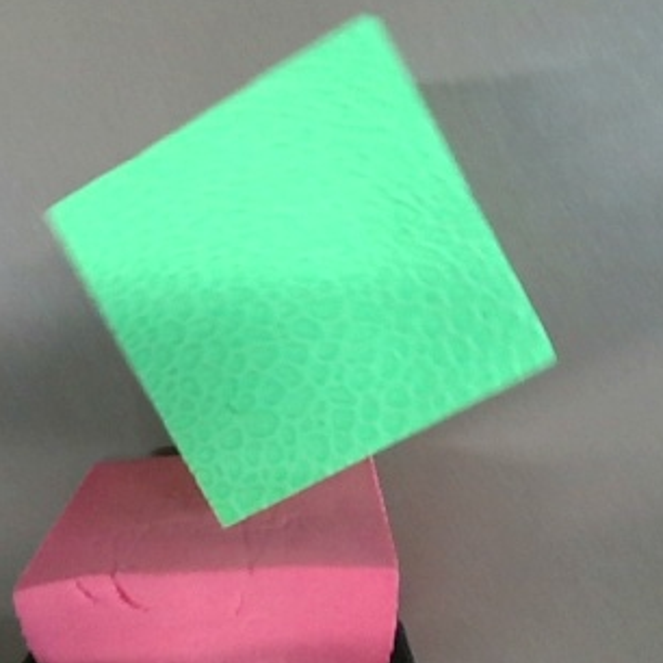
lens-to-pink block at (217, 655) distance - 13.4 cm
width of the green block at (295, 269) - 5.8 cm
